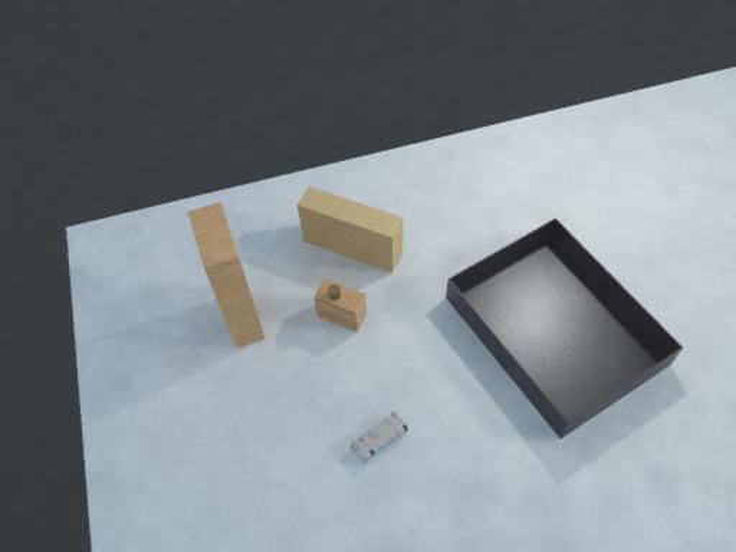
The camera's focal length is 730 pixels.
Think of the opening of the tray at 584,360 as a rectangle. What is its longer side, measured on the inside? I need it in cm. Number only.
25.7
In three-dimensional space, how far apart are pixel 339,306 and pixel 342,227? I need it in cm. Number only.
12.5
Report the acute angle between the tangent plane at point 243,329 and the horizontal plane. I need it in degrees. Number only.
90
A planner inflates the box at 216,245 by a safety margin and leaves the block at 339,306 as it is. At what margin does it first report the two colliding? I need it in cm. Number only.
8.2
